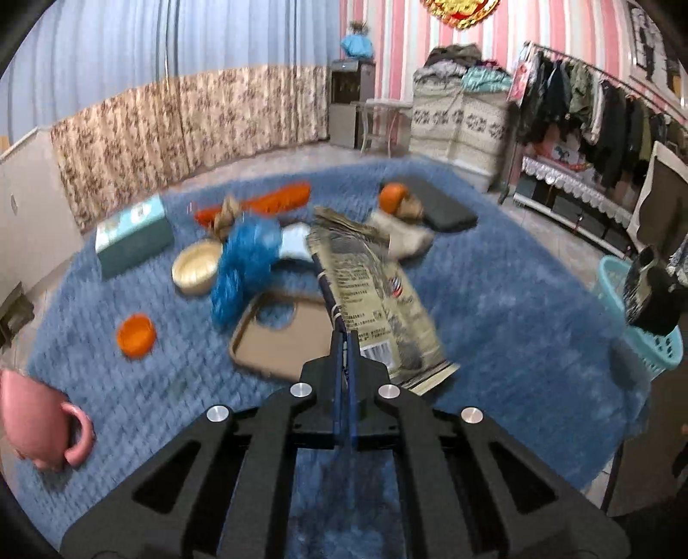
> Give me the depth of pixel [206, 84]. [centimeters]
From the viewpoint of this photo, pixel [206, 84] is 163.5 centimeters away.
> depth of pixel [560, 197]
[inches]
From the lens, pixel [560, 197] is about 57.4 inches away.
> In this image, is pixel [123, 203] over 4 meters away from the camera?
No
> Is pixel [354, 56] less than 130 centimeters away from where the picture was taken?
No
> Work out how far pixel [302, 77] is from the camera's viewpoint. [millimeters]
Pixel [302, 77] has a depth from the camera of 2226 millimeters.
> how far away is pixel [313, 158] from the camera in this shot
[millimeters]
Relative to the camera, pixel [313, 158] sits at a depth of 2346 millimeters.
